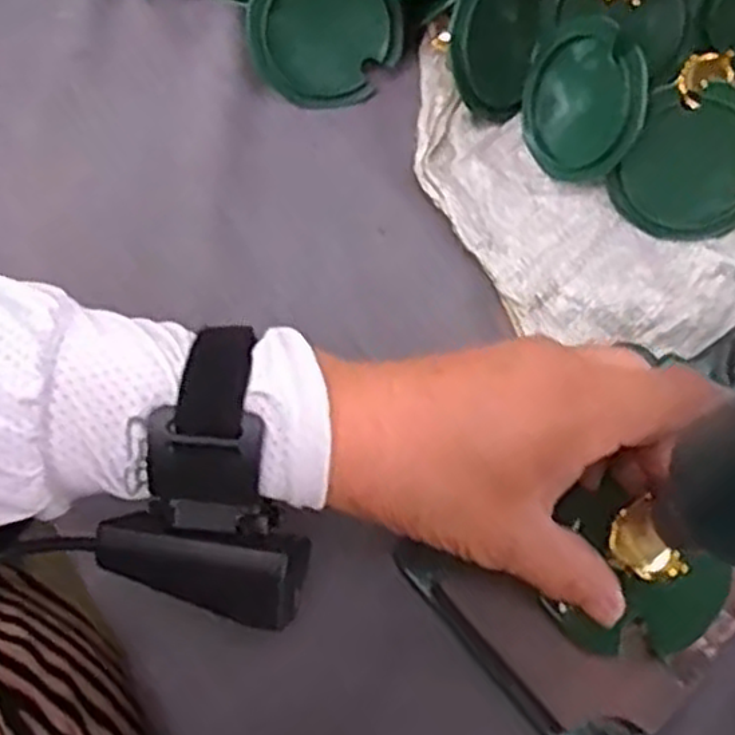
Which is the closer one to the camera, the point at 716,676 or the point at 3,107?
the point at 716,676

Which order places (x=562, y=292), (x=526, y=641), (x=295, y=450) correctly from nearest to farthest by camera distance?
(x=295, y=450) < (x=526, y=641) < (x=562, y=292)

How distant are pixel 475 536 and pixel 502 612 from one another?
6.9 cm

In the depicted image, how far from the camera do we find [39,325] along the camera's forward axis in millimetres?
279

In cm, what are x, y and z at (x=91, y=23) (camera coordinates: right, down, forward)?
(-14.9, -18.6, 47.5)

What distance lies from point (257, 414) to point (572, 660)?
0.158 m

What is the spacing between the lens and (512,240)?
0.429 metres

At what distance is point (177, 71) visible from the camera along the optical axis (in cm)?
45.5

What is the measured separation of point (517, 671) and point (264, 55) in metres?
0.308

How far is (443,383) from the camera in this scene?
28.8 centimetres

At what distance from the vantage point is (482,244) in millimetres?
426

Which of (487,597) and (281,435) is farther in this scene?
(487,597)

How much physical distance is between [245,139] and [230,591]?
22.9 centimetres

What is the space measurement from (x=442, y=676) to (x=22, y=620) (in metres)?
0.184

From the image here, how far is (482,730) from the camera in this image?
36.5 cm

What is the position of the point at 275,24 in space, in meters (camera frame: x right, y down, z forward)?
(-0.045, -0.169, 0.432)

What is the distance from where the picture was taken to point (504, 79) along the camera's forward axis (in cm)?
44.0

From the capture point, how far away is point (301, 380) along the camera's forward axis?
0.291 m

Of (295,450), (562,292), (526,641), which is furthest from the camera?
(562,292)

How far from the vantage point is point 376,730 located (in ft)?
1.210

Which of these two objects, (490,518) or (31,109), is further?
(31,109)

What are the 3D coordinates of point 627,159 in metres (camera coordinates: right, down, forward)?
(0.121, -0.096, 0.408)

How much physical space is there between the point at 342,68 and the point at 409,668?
0.935 feet
